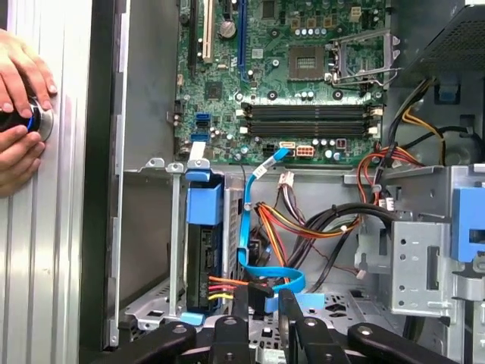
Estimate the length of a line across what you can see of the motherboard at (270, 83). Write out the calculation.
Actual span ≈ 24.3 cm
Opposite edges: (176, 83), (386, 83)
Span in pixels = 386 − 176 = 210 px
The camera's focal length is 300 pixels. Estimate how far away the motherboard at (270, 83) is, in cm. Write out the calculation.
Distance = focal length × actual span ÷ span in pixels = 300 × 24.3 ÷ 210 = 34.7 cm
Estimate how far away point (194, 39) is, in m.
0.366
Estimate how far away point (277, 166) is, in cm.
36.3
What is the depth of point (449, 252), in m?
0.192
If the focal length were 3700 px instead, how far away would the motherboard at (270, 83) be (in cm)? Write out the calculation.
Distance = focal length × actual span ÷ span in pixels = 3700 × 24.3 ÷ 210 = 428.1 cm
